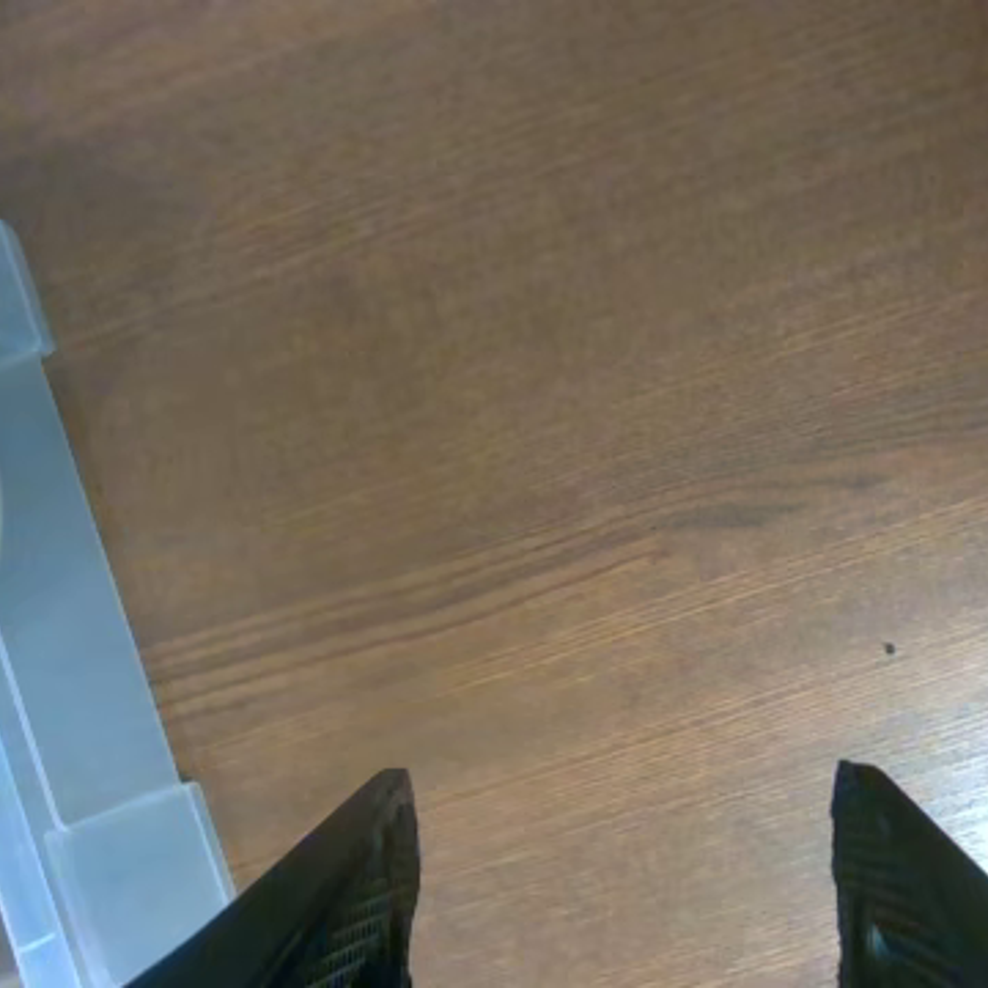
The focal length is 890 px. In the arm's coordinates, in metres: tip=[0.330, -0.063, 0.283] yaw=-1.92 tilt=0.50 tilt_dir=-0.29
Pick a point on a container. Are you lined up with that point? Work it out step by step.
Container: pixel (67, 863)
Going straight down, the gripper lands at: (629, 623)
Offset right in the image ≈ -0.182 m
Offset up in the image ≈ -0.071 m
Image right, in the arm's axes = (cos(yaw), sin(yaw)) = (cos(-1.92), sin(-1.92)) = (-0.342, -0.940)
Image up, in the arm's axes = (-sin(yaw), cos(yaw)) = (0.940, -0.342)
Move = offset right × image right + offset up × image up = -0.182 × (-0.342, -0.940) + (-0.071) × (0.940, -0.342) = (-0.004, 0.195) m
Target = tip + move = (0.330, -0.063) + (-0.004, 0.195) = (0.326, 0.132) m
Distance to move = √((-0.004)² + 0.195²) = 0.195 m
Lined up (within 0.02 m)? 0.195 ≥ 0.02, so no
